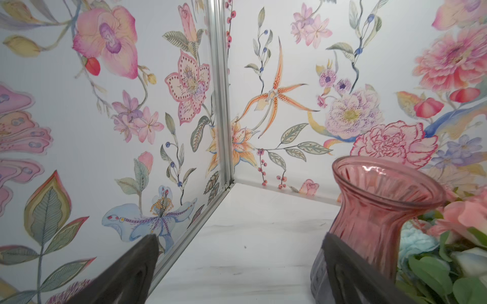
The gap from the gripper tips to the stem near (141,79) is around thirty-three centimetres.
